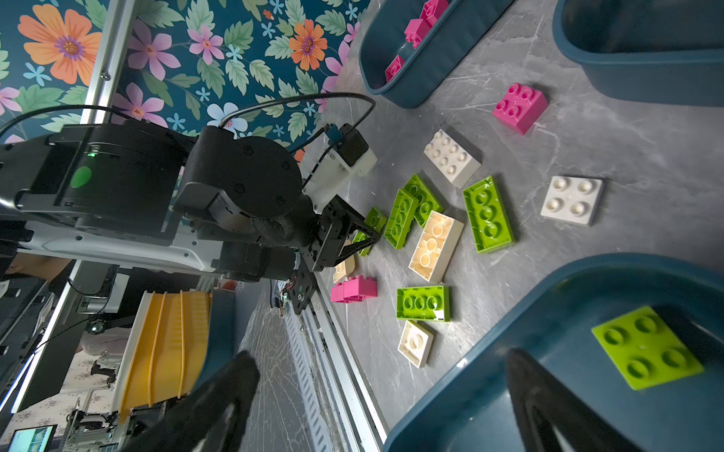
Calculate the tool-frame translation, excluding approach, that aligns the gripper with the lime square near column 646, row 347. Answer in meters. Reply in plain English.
In the gripper's frame, pointing the fingers straight at the lime square near column 646, row 347 calls for a shift of 0.144 m right and 0.031 m down.

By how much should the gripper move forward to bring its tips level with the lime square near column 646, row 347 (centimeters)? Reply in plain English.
Along the tool axis, the lime square near column 646, row 347 sits beyond the tool tip by 2.8 cm.

